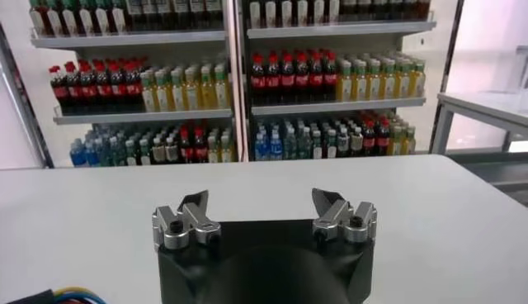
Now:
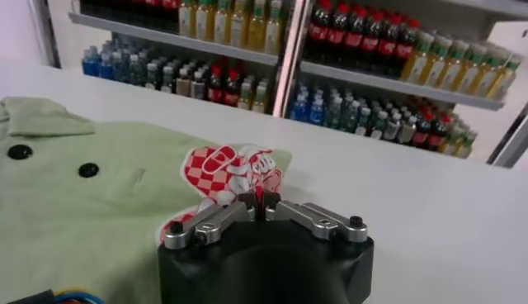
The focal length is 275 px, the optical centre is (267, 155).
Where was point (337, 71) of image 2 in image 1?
[281, 108]
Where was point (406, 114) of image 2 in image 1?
[352, 126]
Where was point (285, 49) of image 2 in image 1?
[233, 101]
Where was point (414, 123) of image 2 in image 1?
[360, 132]
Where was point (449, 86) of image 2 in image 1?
[376, 96]
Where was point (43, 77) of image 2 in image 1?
[45, 177]
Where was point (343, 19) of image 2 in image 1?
[275, 67]
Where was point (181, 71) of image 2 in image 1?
[155, 140]
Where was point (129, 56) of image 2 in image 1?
[109, 139]
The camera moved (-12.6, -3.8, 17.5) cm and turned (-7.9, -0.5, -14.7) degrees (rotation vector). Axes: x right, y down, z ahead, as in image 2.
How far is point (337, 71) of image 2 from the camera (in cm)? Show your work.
Same point in image 1: (281, 108)
Lens distortion: small
Corrected for the turn = (281, 108) rotated by (7.9, 0.5, 14.7) degrees = (301, 74)
Shift in x = 301 - 337 = -36 px
Pixels from centre = 301 - 267 = 34 px
Depth = (focal length * move right - pixels from centre * move ahead) / shift = (275 * (-12.6) - 34 * 17.5) / (-36) = (-3465 - 595) / (-36) = -4060 / (-36) = 112.8 cm
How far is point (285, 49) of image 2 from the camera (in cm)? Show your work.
Same point in image 1: (233, 101)
Lens distortion: small
Corrected for the turn = (233, 101) rotated by (7.9, 0.5, 14.7) degrees = (254, 54)
Shift in x = 254 - 285 = -31 px
Pixels from centre = 254 - 267 = -13 px
Depth = (focal length * move right - pixels from centre * move ahead) / shift = (275 * (-12.6) - (-13) * 17.5) / (-31) = (-3465 - (-227.5)) / (-31) = -3237.5 / (-31) = 104.4 cm
